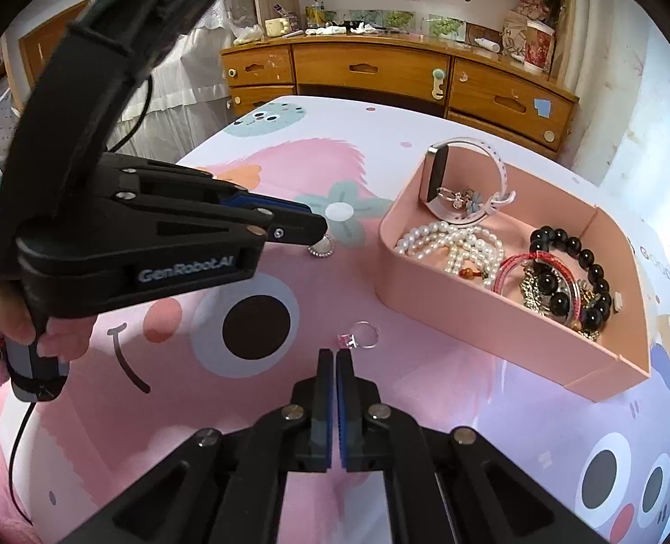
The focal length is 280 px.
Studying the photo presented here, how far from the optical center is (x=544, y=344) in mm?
101

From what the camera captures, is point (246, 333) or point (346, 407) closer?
point (346, 407)

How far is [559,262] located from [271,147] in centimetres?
28.2

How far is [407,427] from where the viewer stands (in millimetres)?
70

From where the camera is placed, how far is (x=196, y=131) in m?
0.976

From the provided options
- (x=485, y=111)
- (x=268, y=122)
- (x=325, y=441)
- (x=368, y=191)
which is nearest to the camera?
(x=325, y=441)

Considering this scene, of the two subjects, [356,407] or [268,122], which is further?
[268,122]

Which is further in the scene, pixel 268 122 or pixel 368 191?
pixel 268 122

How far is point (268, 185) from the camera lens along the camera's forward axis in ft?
0.754

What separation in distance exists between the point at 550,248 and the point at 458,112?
2.052 ft

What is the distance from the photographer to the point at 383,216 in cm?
19.8

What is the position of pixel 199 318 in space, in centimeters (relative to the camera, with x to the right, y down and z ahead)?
(-8.4, 2.8, 15.5)

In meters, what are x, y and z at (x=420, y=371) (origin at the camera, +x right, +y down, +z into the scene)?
(0.044, 0.050, 0.131)

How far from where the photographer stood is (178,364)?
138 millimetres

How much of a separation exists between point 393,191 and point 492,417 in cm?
17.7

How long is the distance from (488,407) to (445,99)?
0.753 meters

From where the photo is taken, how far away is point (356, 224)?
194 mm

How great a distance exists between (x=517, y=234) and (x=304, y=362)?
0.592 ft

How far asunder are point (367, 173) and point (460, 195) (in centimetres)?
8.9

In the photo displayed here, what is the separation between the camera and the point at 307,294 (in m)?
0.162

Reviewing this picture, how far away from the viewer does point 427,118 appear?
311 millimetres

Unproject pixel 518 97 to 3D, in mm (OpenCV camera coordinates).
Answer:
(457, -444, 475)

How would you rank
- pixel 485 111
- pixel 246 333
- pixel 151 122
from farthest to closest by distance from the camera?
1. pixel 151 122
2. pixel 485 111
3. pixel 246 333
